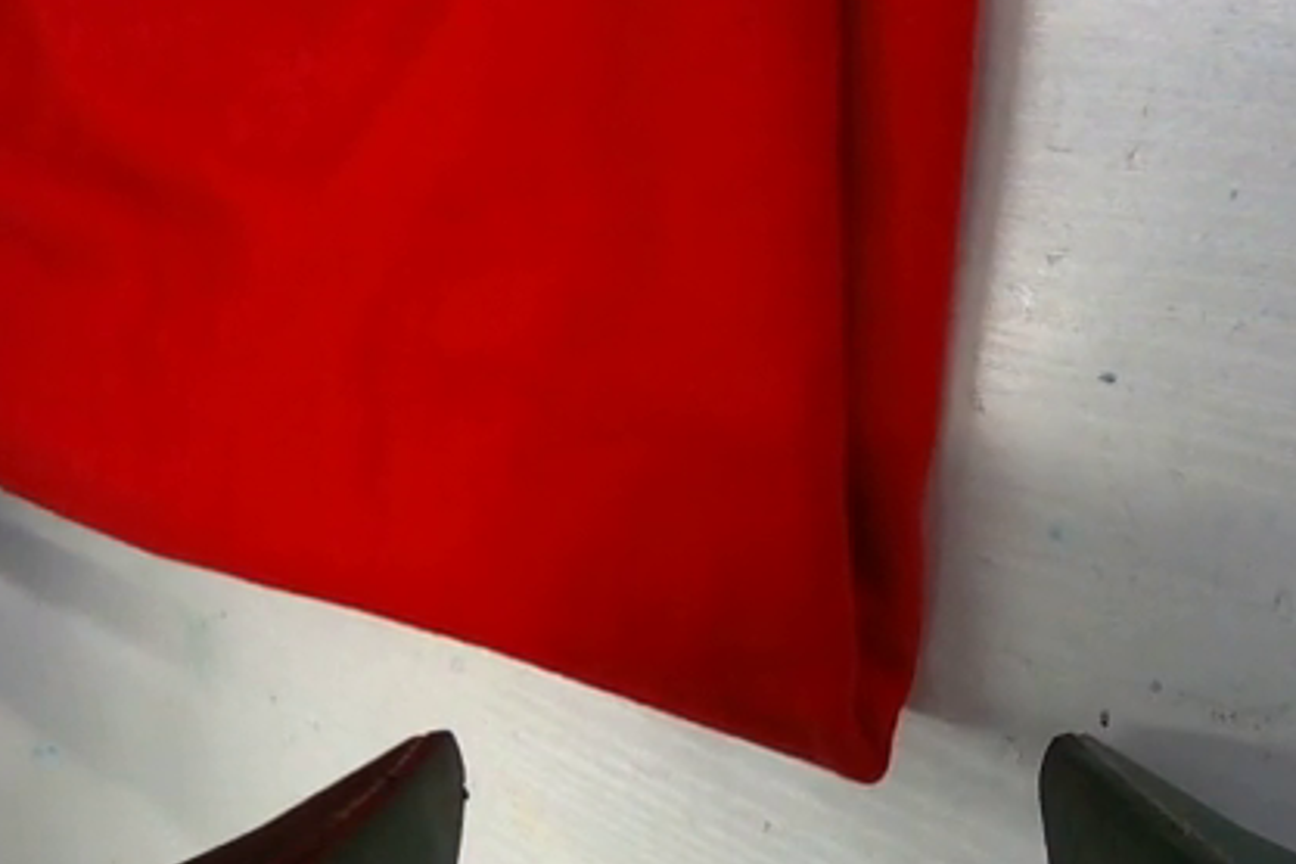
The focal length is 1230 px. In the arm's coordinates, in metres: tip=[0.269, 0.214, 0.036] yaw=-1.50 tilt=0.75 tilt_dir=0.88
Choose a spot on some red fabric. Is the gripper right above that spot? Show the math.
Red fabric: at (421, 237)
Where the gripper would land: (834, 703)
Gap right in the image ≈ -0.070 m
Gap up in the image ≈ 0.057 m
Image right, in the arm's axes = (cos(yaw), sin(yaw)) = (cos(-1.50), sin(-1.50)) = (0.071, -0.997)
Image up, in the arm's axes = (-sin(yaw), cos(yaw)) = (0.997, 0.071)
Move = gap right * image right + gap up * image up = -0.070 * (0.071, -0.997) + 0.057 * (0.997, 0.071) = (0.052, 0.074) m
New position = tip + move = (0.269, 0.214) + (0.052, 0.074) = (0.321, 0.288) m
Length of the move = sqrt(0.052^2 + 0.074^2) = 0.090 m
Lined up (within 0.02 m)? 0.090 >= 0.02, so no
